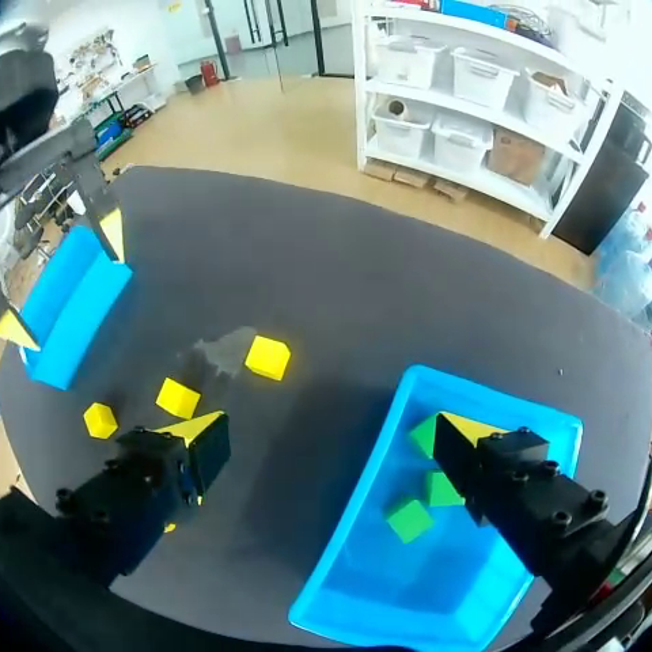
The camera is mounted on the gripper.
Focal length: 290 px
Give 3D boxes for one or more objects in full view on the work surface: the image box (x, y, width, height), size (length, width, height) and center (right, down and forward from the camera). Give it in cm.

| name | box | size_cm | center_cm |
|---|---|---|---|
| yellow cube | [244, 336, 47, 44] | [3.4, 3.4, 2.9] | [-5.2, 3.3, 27.0] |

